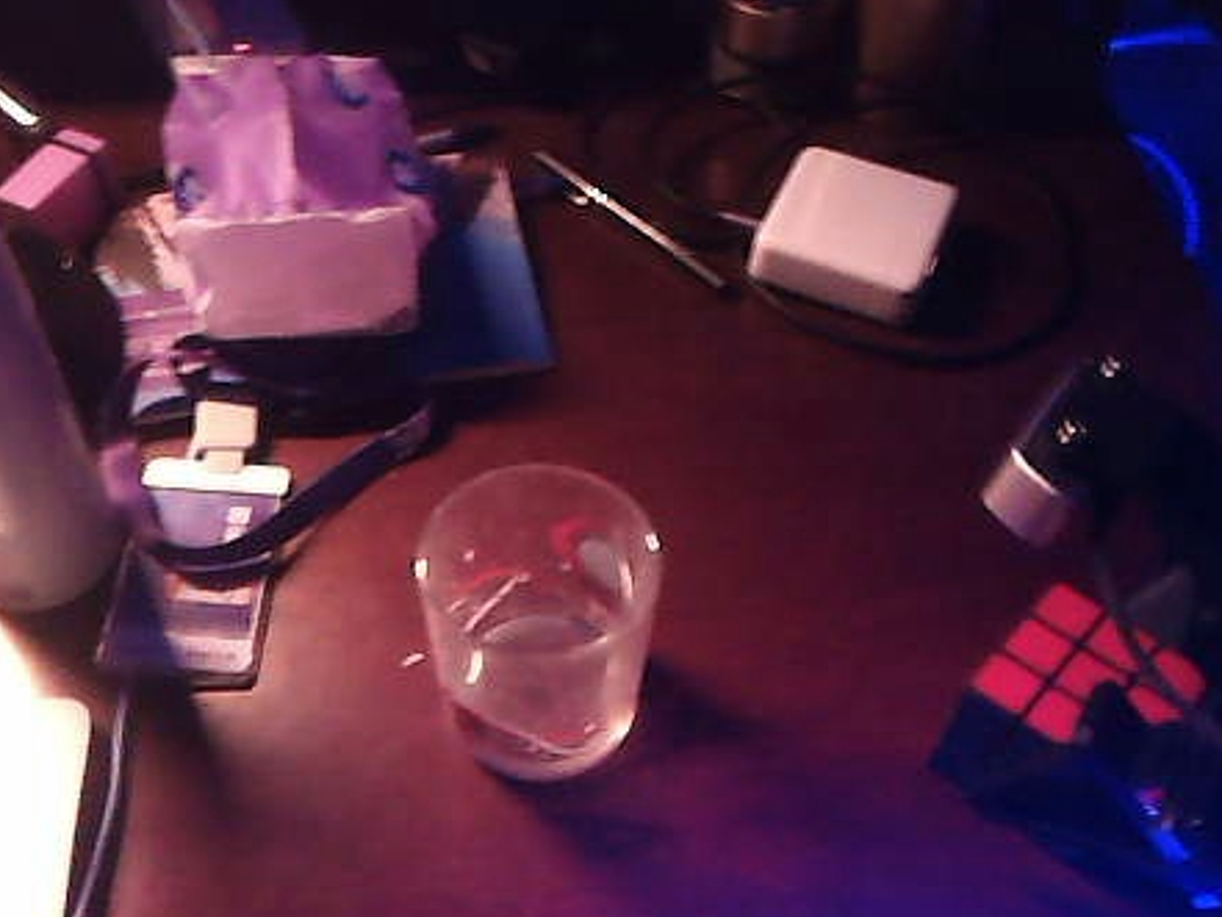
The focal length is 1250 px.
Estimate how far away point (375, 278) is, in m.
0.547
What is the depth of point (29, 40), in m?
0.741
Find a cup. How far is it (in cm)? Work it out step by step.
Pixel: (536, 619)
Edges: (502, 771), (557, 465)
Size in pixels = √((557 − 502)² + (771 − 465)²) = 311 px
True size ≈ 11.3 cm
Depth = focal length × true size / size in pixels = 1250 × 11.3 / 311 = 45.4 cm
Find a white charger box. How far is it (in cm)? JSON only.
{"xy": [854, 228], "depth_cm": 59.2}
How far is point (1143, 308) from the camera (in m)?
0.598
